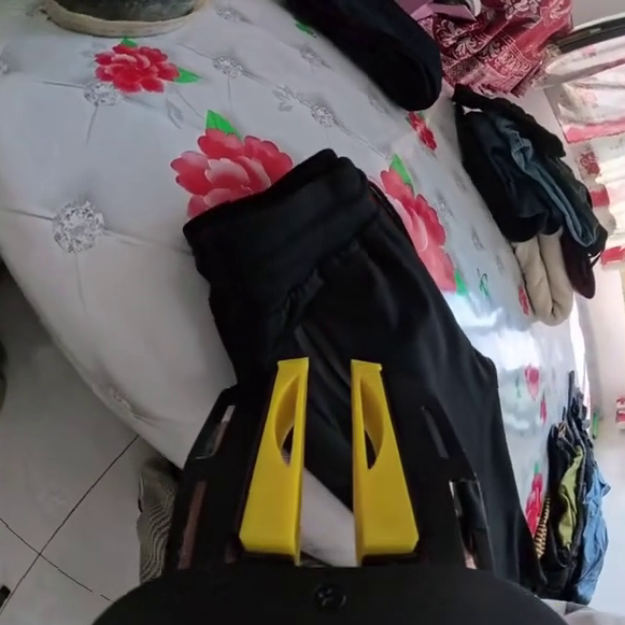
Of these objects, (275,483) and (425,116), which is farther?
(425,116)

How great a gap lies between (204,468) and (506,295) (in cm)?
58.1

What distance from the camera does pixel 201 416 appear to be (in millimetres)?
158

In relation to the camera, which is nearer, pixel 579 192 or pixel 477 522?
pixel 477 522

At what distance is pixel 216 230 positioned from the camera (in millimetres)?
141

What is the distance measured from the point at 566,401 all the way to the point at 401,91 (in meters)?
1.075

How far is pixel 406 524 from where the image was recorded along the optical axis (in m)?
0.055

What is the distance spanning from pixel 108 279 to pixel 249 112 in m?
0.177

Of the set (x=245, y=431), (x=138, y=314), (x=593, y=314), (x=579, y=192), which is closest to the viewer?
(x=245, y=431)

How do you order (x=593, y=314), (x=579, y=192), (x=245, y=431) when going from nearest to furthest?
(x=245, y=431), (x=579, y=192), (x=593, y=314)

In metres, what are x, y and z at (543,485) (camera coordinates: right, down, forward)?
(0.591, 0.421, 0.539)

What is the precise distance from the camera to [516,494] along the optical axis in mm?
367

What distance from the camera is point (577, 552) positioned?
1.439 ft

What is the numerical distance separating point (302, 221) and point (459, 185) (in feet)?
1.369

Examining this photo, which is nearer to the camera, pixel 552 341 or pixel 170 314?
pixel 170 314

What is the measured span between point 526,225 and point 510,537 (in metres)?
0.597

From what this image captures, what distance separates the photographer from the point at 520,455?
1.441 ft

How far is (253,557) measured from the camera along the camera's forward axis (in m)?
0.053

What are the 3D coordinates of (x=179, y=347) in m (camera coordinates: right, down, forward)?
(-0.073, 0.017, 0.157)

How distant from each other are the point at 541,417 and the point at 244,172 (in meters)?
0.774

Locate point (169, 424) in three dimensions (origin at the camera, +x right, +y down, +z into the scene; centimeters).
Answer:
(-8.2, 6.0, 15.2)

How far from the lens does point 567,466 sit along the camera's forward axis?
57.6 centimetres

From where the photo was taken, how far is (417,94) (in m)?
0.336
